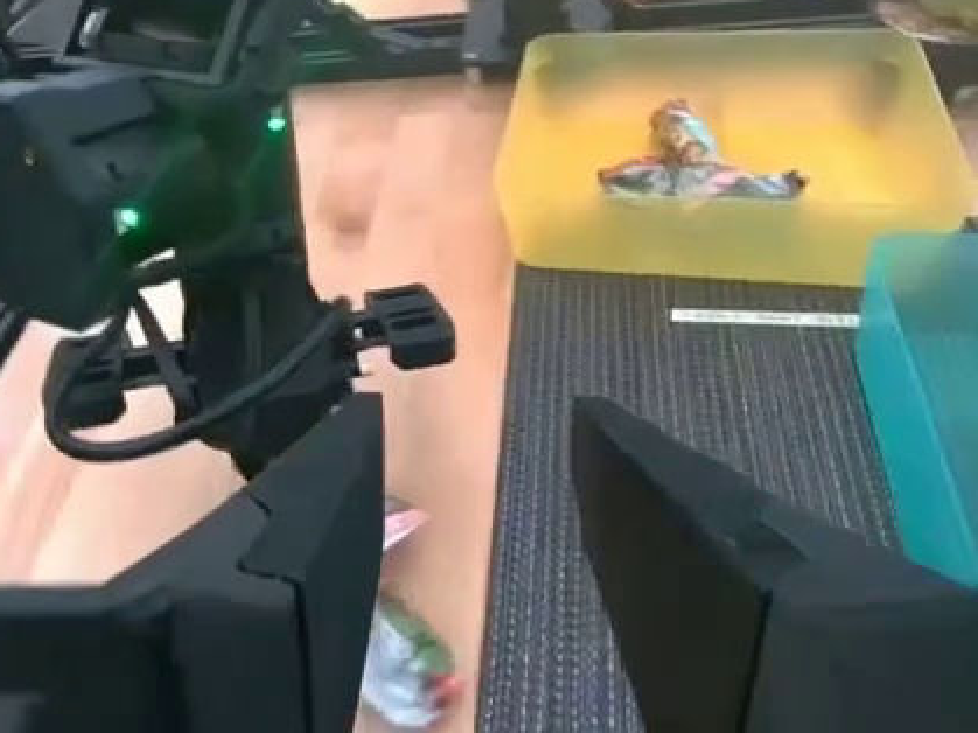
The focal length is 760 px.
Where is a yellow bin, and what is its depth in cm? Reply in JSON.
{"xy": [815, 101], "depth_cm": 54.3}
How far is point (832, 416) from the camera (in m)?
0.384
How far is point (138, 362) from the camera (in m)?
0.308
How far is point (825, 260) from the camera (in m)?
0.427
